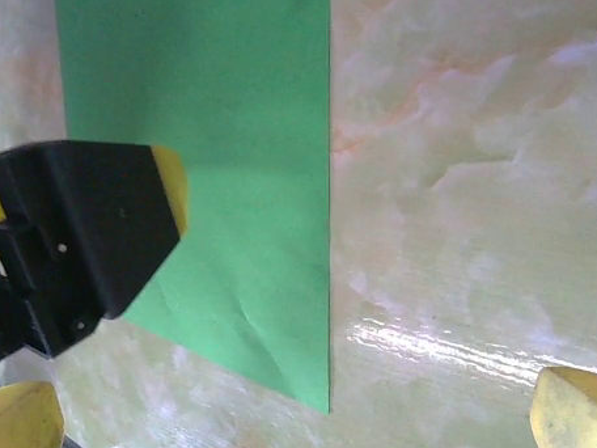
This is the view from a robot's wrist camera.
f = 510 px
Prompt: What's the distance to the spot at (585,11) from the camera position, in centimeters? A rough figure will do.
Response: 13 cm

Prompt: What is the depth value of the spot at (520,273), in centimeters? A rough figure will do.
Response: 15 cm

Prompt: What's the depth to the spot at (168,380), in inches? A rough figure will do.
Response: 11 in

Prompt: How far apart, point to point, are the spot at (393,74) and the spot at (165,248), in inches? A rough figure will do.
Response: 4 in

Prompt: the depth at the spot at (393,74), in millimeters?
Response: 163 mm

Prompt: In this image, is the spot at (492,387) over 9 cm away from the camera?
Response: yes

